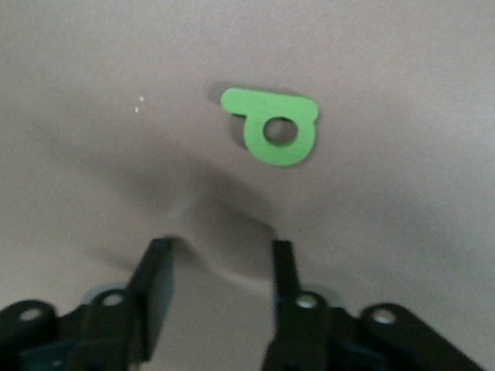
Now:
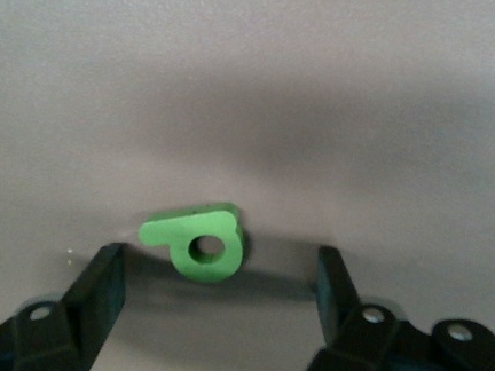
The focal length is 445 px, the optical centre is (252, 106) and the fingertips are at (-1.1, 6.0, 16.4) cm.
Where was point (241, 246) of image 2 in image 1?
[313, 137]
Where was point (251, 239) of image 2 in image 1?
[319, 138]
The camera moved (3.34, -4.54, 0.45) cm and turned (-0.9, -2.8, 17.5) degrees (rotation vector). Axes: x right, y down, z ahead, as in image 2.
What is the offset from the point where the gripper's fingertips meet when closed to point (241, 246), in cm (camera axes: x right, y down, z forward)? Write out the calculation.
Same point in image 1: (313, 137)
Lens distortion: small
Corrected for the turn = (313, 137) rotated by (0.9, 2.8, -17.5) degrees = (340, 107)
Disparity in y = 107 - 246 = -139 px
Pixels from centre = 107 - 106 = 1 px
Depth = (focal length × move down - pixels from centre × move ahead) / disparity = (445 × (-4.54) - 1 × 0.45) / (-139) = (-2020.3 - 0.45) / (-139) = -2020.75 / (-139) = 14.5 cm
Right of the camera = (x - centre x) × depth / focal length = (241 - 252) × 14.5 / 445 = -0.4 cm
Down from the camera = (y - centre y) × depth / focal length = (246 - 106) × 14.5 / 445 = 4.6 cm
Offset = (right, down, depth) - fingertips = (-0.4, 4.6, 14.5) - (-1.1, 6.0, 16.4) = (0.7, -1.4, -1.9) cm
Would closing now pinch that exact spot? maybe
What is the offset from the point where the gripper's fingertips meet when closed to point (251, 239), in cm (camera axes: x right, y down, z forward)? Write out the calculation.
Same point in image 1: (319, 138)
Lens distortion: small
Corrected for the turn = (319, 138) rotated by (0.9, 2.8, -17.5) degrees = (347, 106)
Disparity in y = 106 - 239 = -133 px
Pixels from centre = 106 - 106 = 0 px
Depth = (focal length × move down - pixels from centre × move ahead) / disparity = (445 × (-4.54) - 0 × 0.45) / (-133) = (-2020.3 - 0) / (-133) = -2020.3 / (-133) = 15.2 cm
Right of the camera = (x - centre x) × depth / focal length = (251 - 252) × 15.2 / 445 = 0.0 cm
Down from the camera = (y - centre y) × depth / focal length = (239 - 106) × 15.2 / 445 = 4.5 cm
Offset = (right, down, depth) - fingertips = (0.0, 4.5, 15.2) - (-1.1, 6.0, 16.4) = (1.1, -1.5, -1.2) cm
Would closing now pinch that exact spot? maybe
